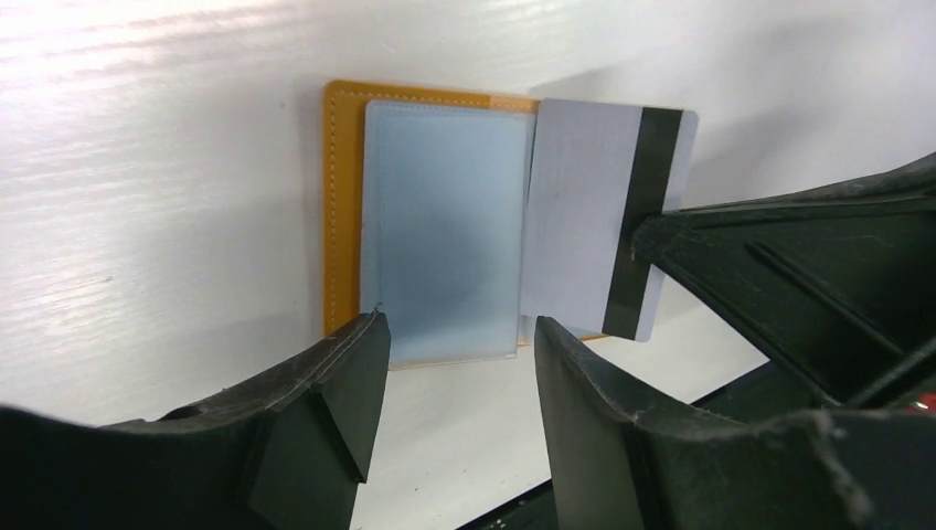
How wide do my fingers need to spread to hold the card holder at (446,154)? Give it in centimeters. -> Best guess: 6.1 centimeters.
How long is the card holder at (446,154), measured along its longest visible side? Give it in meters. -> 0.096 meters end to end.
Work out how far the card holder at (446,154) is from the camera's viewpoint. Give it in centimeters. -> Somewhere near 16.4 centimeters.
